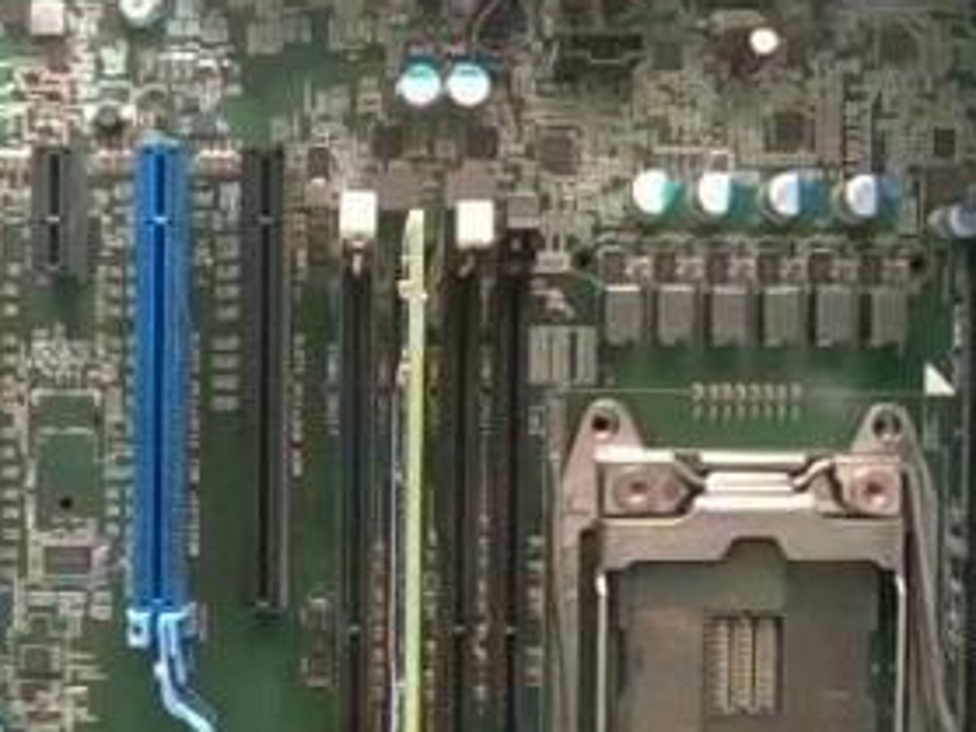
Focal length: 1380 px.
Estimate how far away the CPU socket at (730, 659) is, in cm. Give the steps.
True size ≈ 7.6 cm
Edge pixels: (550, 657), (938, 662)
Size in the image = √((938 - 550)² + (662 - 657)²) = 388 px
Distance = focal length · true size / size in the image = 1380 · 7.6 / 388 = 27.0 cm
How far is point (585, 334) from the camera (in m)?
0.27
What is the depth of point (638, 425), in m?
0.27
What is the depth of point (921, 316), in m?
0.27
